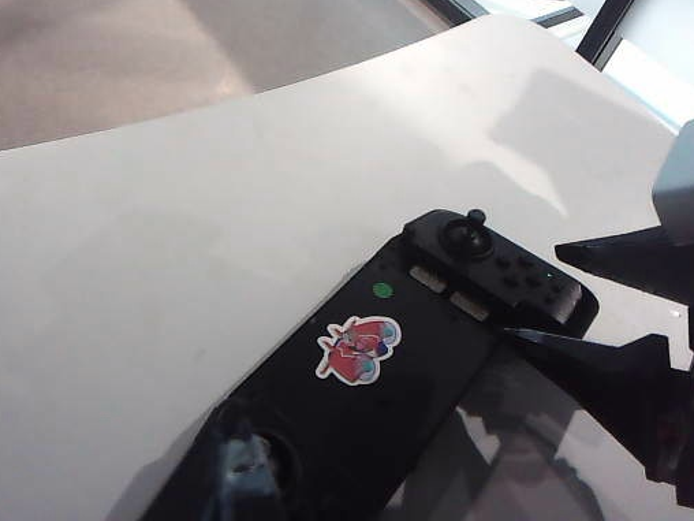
how far is the hand from the red sticker near (358, 343) at the finger tips
Answer: My estimate: 8.5 inches.
